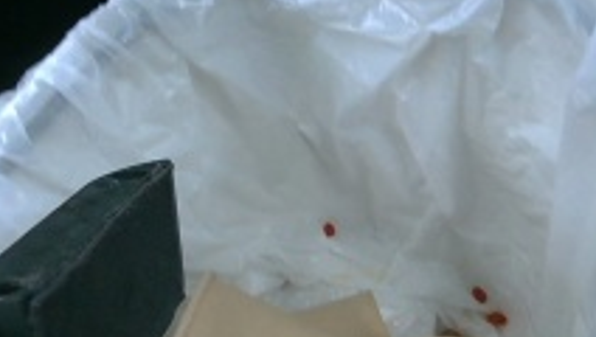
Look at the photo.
Give me the direct distance from the spot at (423, 46) to the spot at (215, 141). Use centimetres. Roughly is fine. Write numbers in words.
Ten centimetres.
Which is nearer to us in this shot, the spot at (316, 256) or the spot at (215, 141)?
The spot at (215, 141).
How far is the spot at (439, 119) from where the picture was taken in centimetres? Roughly is fine. Write numbers in words.
Twenty-seven centimetres.
What distance is the spot at (423, 46) from the camera at in centimetres? Roughly is fine. Write numbers in words.
Twenty-four centimetres.
Estimate the camera's range to the spot at (49, 130). Use centimetres. Roughly is fine. Write numbers in words.
Twenty centimetres.
Less than 56 centimetres from the camera: is that where the spot at (122, 124) is? Return a boolean.
True
In this picture, how far from the camera is the spot at (515, 172) in centimetres? Roughly is fine. Write numbers in words.
Twenty-six centimetres.
